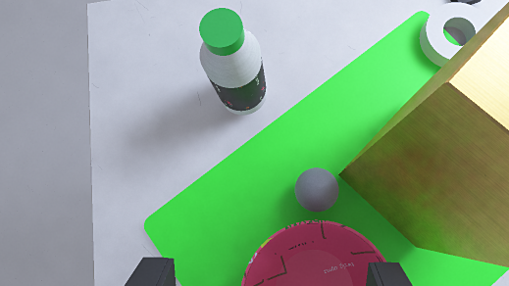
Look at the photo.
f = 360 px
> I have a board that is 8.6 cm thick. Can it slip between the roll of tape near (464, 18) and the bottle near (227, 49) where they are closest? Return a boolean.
True
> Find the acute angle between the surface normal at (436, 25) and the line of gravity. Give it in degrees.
0
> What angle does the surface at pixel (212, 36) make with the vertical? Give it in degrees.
90
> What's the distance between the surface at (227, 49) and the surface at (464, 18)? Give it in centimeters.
25.9
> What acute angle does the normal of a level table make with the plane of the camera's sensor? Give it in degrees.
77
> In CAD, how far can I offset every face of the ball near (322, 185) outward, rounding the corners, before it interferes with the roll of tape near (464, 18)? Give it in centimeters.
16.2
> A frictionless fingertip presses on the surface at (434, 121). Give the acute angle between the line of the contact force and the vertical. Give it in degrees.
90
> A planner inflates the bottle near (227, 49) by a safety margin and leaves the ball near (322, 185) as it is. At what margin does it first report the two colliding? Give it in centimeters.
8.0
